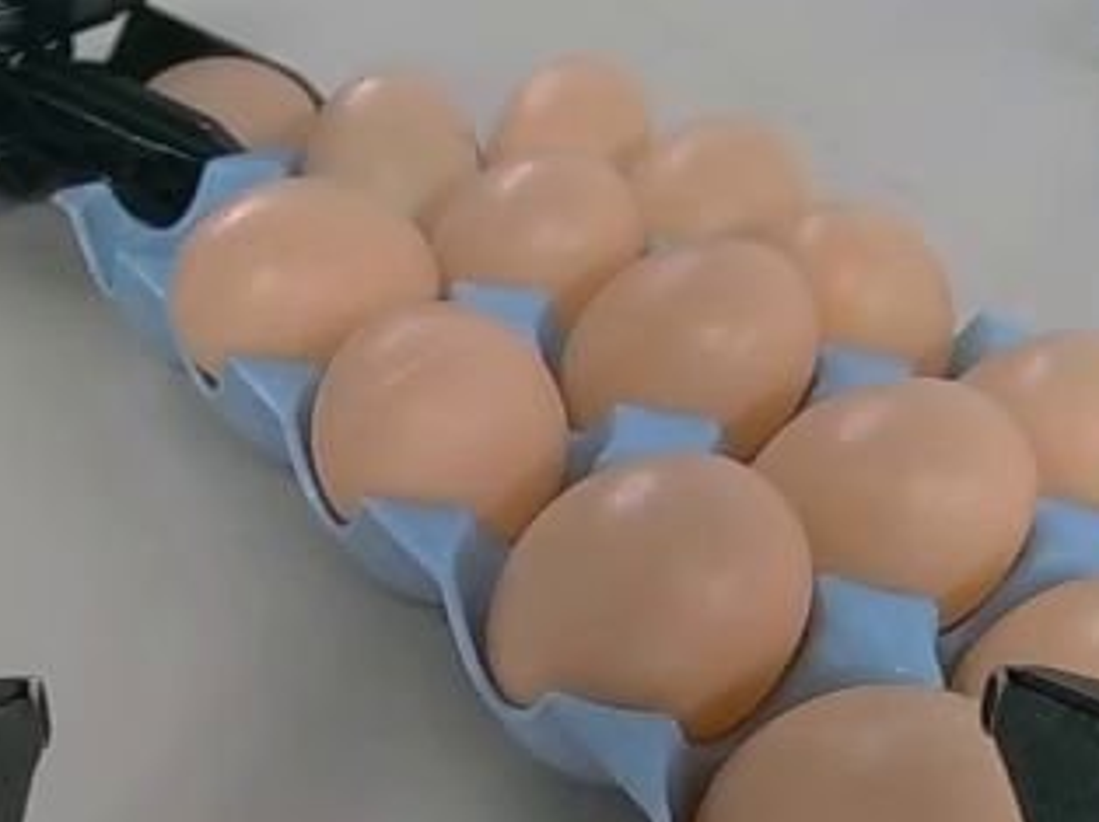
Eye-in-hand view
Measure the width of the egg at pixel (652, 592) from the image.
42 millimetres
Camera distance of the egg at pixel (652, 592)?
185 millimetres
